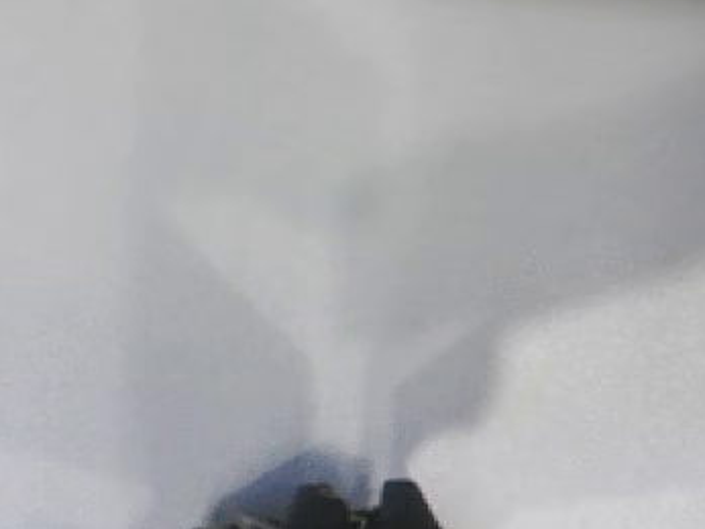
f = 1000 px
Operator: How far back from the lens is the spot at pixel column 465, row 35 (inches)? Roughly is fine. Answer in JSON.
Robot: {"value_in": 5}
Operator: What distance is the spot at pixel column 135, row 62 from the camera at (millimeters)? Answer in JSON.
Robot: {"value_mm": 116}
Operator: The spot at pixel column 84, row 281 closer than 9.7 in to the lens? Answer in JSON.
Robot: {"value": true}
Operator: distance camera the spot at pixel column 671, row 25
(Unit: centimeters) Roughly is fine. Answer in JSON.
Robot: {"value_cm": 11}
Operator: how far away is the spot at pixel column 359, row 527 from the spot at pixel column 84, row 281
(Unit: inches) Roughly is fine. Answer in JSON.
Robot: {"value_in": 2}
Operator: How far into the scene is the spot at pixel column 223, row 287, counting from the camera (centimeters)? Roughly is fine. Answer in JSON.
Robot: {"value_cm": 12}
